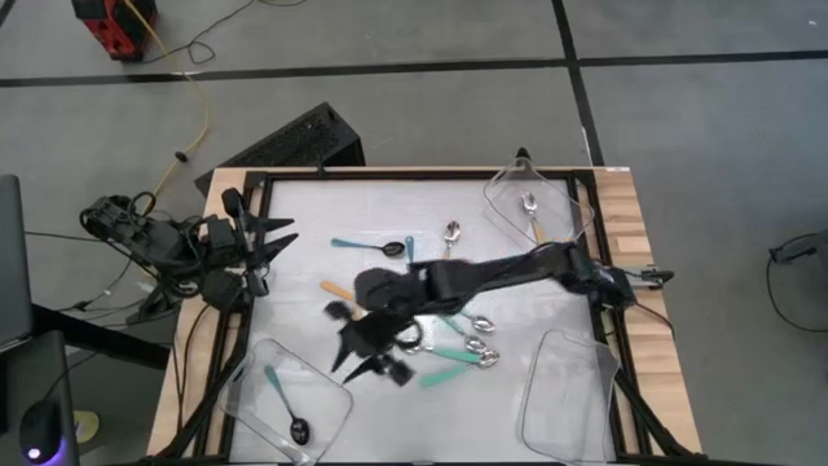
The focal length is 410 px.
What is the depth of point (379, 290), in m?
0.579
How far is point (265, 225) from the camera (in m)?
0.686
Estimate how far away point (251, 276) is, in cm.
64.6
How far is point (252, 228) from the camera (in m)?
0.684
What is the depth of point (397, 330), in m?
0.653
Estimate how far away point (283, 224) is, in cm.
69.8
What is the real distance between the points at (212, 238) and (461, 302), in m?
0.378
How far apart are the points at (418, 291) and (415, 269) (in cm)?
3.6
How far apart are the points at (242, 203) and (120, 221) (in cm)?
20.7
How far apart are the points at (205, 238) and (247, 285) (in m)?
0.105
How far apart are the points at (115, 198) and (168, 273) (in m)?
0.286
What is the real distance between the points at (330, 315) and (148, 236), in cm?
28.7
